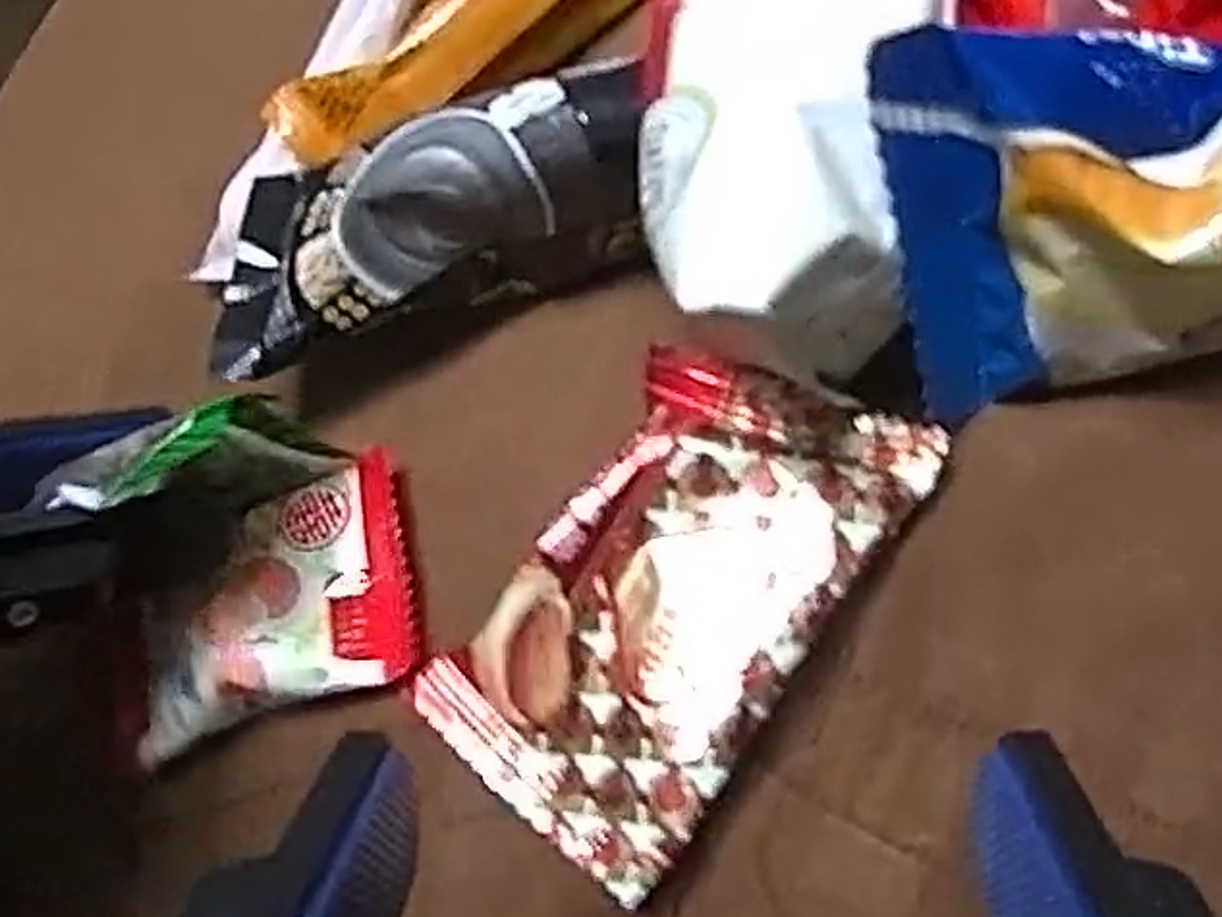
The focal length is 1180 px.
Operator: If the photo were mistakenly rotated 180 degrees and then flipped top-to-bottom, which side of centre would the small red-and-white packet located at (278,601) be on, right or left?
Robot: right
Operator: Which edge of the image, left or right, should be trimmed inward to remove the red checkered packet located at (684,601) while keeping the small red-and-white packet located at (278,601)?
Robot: right
